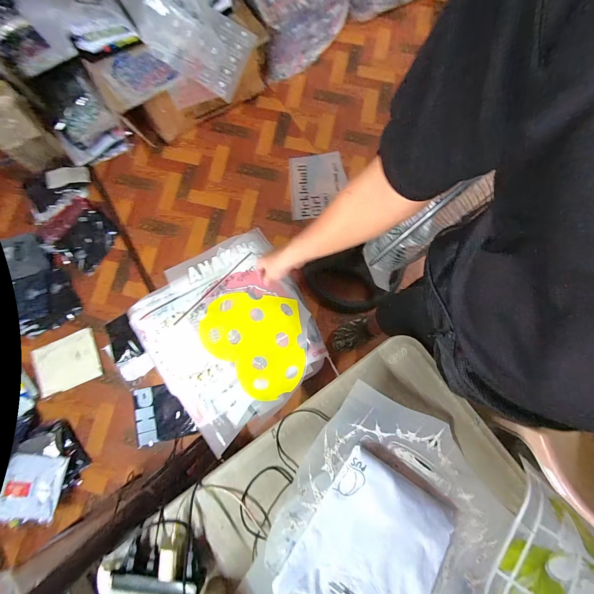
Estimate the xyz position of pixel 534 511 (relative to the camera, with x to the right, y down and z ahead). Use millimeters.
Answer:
(439, 396, 524)

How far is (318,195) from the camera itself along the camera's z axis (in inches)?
60.28

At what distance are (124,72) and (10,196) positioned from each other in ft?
3.072

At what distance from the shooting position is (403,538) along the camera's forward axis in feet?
1.548

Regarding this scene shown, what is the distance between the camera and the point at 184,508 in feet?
1.631

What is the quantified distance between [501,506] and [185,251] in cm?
152.9

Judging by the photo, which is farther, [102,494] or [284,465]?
[102,494]

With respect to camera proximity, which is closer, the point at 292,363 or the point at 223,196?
the point at 292,363

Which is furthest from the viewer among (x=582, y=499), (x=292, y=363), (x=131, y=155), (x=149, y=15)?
(x=131, y=155)

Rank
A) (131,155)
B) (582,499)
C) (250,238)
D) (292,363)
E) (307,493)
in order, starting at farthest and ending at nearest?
1. (131,155)
2. (582,499)
3. (250,238)
4. (292,363)
5. (307,493)

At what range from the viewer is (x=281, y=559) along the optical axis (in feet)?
1.554

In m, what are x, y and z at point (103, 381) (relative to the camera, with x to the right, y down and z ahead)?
(-0.914, 0.400, 1.339)

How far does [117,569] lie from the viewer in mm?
491

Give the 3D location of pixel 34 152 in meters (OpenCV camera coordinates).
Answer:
(-1.343, -0.741, 1.452)

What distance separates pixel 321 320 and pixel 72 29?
162.7 cm

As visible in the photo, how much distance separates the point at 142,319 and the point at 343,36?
6.666 ft

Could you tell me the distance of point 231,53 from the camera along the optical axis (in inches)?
51.17

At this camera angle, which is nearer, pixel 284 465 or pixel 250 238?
pixel 284 465

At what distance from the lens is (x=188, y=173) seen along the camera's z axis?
1.585 meters

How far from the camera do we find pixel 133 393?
1331mm

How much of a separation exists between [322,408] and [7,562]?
5.756ft

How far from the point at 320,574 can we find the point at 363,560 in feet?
0.247

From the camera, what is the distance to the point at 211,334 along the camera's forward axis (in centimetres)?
69.1
